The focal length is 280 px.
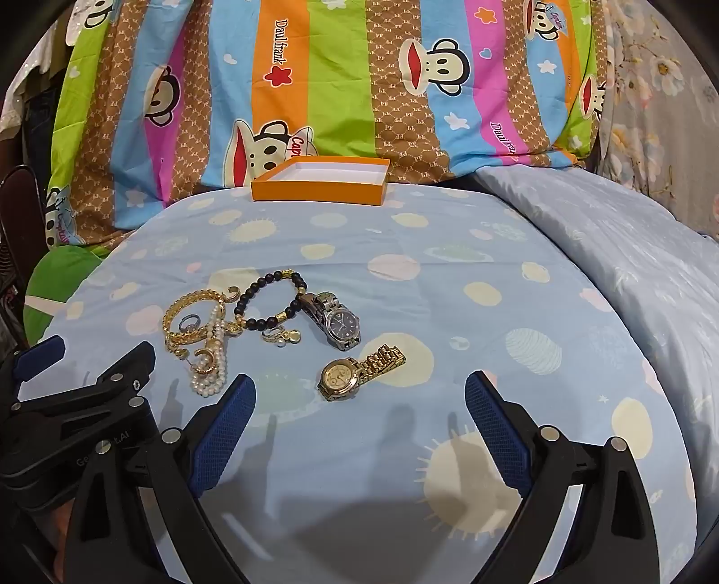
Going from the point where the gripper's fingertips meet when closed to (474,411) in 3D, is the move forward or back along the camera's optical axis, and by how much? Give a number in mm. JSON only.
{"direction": "back", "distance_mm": 26}

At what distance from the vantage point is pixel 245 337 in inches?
7.45

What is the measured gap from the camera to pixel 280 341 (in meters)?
0.181

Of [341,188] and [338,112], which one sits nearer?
[341,188]

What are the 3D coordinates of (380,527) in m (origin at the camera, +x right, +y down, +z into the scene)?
(0.009, 0.104, 0.097)

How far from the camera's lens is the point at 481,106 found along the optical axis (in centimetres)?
54.2

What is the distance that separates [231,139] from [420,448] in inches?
25.74

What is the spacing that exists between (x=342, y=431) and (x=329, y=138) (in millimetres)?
580

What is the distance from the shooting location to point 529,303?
217 mm

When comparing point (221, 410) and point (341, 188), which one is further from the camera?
point (341, 188)

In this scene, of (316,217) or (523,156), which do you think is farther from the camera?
(523,156)

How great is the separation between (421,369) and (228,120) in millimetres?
635

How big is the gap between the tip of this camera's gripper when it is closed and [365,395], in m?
0.031

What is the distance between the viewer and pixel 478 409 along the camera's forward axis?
0.099 meters

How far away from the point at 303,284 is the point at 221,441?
0.164m

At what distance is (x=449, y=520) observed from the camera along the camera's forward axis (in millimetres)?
98

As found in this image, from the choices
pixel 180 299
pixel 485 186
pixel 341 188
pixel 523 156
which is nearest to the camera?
pixel 180 299

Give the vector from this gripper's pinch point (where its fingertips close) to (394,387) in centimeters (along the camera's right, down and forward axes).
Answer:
(1.8, 1.4, 3.0)

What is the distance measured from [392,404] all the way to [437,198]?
1.199 feet

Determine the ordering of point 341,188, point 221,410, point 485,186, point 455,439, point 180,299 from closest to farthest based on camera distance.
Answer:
point 221,410, point 455,439, point 180,299, point 341,188, point 485,186

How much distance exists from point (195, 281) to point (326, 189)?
0.227 meters

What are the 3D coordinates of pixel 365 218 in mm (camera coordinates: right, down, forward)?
(5, -107, 343)

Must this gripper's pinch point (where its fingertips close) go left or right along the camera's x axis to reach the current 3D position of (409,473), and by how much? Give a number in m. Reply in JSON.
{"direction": "right", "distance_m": 0.023}

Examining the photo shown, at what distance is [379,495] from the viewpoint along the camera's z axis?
4.34 inches

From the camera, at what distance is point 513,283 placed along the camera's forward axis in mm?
240

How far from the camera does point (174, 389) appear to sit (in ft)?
0.490

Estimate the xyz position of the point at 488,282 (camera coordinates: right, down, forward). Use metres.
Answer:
(0.117, -0.018, 0.239)
